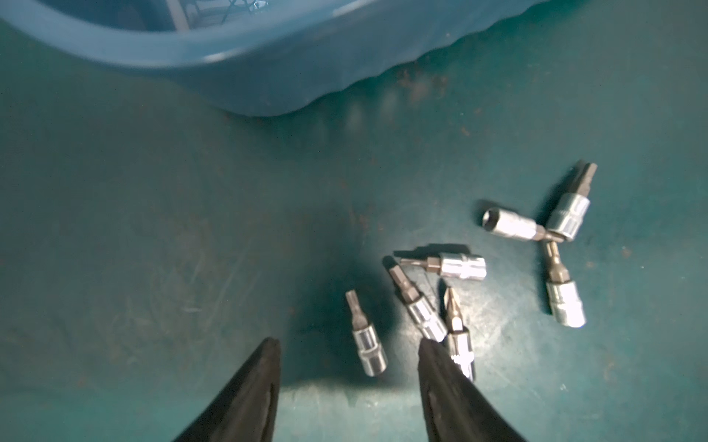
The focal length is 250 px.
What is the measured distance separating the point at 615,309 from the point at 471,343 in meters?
0.070

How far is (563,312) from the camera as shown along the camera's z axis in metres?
0.107

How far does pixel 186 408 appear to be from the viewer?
0.111 metres

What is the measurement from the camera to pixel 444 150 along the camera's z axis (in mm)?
109

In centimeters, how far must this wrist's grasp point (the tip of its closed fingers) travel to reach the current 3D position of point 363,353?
1.8

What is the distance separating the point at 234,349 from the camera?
0.110 meters

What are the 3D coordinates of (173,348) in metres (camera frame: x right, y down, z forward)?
(-0.079, 0.056, 0.110)

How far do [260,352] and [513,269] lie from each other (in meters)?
0.109

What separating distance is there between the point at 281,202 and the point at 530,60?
125mm

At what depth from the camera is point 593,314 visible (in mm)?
113

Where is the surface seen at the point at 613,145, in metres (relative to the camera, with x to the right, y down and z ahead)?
(0.118, -0.029, 0.110)

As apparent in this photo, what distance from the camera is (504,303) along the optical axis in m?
0.112

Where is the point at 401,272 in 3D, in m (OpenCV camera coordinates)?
(0.022, 0.023, 0.108)

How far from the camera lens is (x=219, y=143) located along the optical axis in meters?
0.108

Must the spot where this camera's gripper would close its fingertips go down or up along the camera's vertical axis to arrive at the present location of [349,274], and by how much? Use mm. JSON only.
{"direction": "up", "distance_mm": 26}

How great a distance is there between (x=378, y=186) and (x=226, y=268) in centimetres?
7.5

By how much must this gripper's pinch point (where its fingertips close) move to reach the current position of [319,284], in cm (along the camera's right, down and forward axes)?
(-1.4, -2.2, 1.5)

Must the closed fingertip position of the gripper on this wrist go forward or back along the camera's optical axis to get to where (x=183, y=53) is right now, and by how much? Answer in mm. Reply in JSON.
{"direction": "back", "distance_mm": 51}

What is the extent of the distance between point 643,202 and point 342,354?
15.1cm

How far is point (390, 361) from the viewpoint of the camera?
0.367 feet

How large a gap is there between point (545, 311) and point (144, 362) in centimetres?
18.2

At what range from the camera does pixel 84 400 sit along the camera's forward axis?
0.361ft
